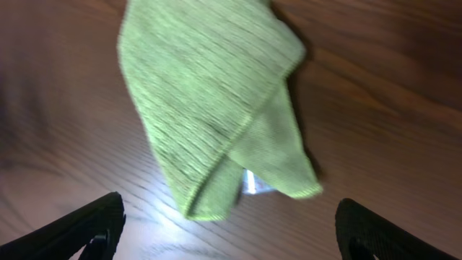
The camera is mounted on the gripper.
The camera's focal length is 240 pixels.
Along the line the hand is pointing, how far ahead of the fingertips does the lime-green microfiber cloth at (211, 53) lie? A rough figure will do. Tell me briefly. Looks like 5 inches.
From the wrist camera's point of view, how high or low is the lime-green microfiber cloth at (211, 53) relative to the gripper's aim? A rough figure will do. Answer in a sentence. That's 2 inches up, gripper frame.
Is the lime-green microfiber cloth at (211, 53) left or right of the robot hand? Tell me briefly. From what I can see, left.
